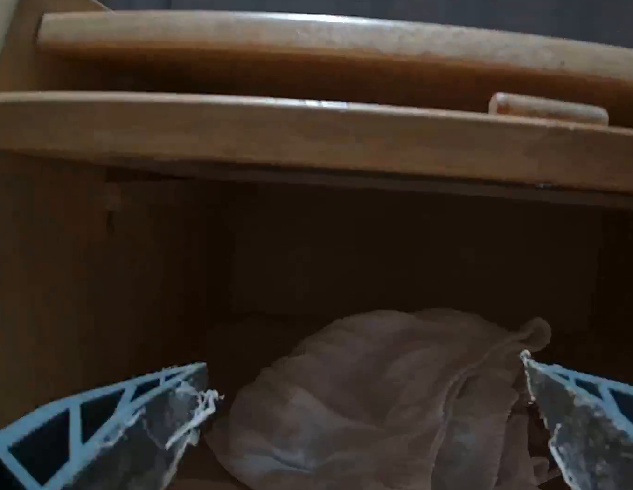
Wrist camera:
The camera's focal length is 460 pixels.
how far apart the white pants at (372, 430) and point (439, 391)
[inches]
1.4 inches
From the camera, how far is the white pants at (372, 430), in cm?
20.5 centimetres
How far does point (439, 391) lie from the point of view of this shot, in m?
0.205 metres
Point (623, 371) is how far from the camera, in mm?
335 millimetres
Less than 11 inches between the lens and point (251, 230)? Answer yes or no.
no
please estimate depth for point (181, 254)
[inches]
13.1 inches
